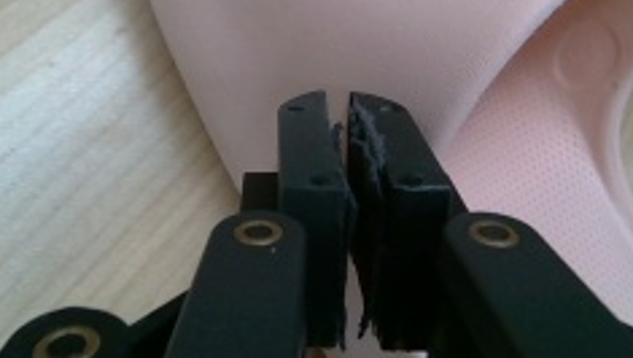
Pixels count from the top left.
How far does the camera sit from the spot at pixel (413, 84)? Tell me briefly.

Relative to the camera, the spot at pixel (413, 84) sits at a depth of 4 inches.

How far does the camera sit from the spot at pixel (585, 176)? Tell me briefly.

Relative to the camera, the spot at pixel (585, 176) sits at a depth of 7 inches.

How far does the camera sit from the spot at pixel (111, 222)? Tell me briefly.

Relative to the camera, the spot at pixel (111, 222) sits at a depth of 5 inches.

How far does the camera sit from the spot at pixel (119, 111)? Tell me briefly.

Relative to the camera, the spot at pixel (119, 111) sits at a depth of 6 inches.

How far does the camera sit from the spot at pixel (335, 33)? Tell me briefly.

Relative to the camera, the spot at pixel (335, 33) sits at a depth of 4 inches.

